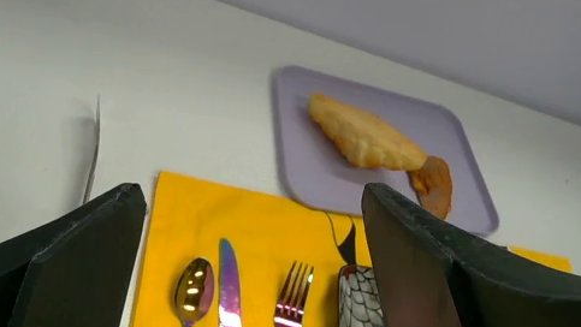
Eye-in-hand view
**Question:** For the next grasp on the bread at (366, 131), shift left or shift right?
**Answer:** Right.

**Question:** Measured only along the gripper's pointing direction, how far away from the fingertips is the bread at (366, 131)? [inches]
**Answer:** ~10.7 inches.

